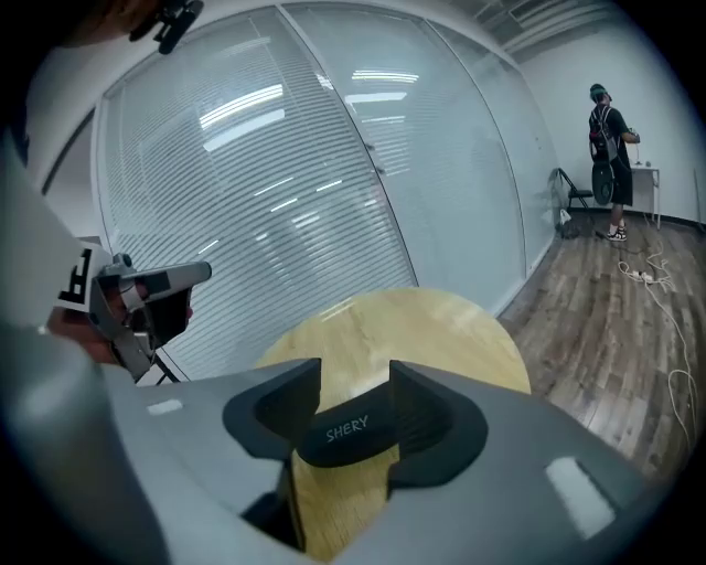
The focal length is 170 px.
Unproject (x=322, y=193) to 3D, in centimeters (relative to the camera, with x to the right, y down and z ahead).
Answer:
(-10.2, -29.0, 50.7)

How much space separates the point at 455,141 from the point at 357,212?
64.0 centimetres

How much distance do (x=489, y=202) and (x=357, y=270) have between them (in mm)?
823

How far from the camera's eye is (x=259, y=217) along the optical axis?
474mm

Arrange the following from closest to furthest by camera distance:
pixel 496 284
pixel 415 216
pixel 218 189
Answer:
pixel 218 189
pixel 415 216
pixel 496 284

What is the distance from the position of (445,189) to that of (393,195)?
0.884 feet

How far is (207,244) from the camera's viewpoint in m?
0.44

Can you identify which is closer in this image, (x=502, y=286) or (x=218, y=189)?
(x=218, y=189)

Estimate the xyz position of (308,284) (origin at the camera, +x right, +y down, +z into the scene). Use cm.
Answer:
(-15.3, 0.8, 55.3)

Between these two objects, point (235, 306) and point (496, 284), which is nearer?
point (235, 306)

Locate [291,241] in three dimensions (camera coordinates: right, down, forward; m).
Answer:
(-0.200, -0.132, 0.515)

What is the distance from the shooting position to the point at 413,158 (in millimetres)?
552

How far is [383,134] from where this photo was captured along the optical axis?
0.51 metres

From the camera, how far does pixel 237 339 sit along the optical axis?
51.7cm

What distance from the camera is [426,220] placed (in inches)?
24.22

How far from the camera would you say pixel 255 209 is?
0.47 meters

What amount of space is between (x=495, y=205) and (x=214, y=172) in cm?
130.4

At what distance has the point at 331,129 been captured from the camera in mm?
462

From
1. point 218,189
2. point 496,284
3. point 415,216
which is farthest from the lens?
point 496,284

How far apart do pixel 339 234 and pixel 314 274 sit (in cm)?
15.7

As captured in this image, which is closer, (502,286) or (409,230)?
(409,230)

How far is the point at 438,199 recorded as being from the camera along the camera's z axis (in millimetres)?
614

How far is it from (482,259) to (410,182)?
562mm
